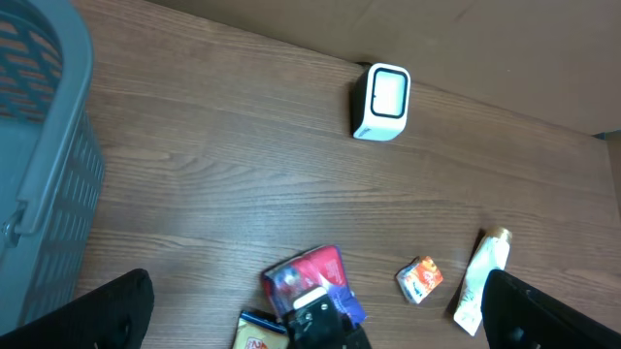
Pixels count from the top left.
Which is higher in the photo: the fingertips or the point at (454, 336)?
the fingertips
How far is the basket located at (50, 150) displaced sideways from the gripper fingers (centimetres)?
16.8cm left
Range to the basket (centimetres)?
20.1cm
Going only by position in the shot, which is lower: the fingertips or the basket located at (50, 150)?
the fingertips
